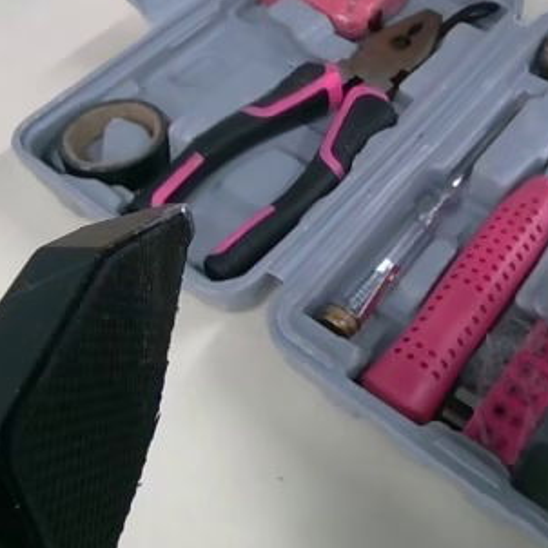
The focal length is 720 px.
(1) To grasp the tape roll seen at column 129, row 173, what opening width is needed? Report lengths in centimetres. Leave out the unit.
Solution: 4.5
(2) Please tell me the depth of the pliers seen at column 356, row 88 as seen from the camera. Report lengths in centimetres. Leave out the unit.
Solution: 29.4
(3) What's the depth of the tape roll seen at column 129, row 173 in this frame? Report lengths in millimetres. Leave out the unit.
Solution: 273
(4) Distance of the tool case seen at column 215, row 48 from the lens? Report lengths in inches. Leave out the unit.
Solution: 12.8
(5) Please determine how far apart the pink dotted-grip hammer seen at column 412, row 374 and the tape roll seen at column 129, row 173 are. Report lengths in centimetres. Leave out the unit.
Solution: 13.4
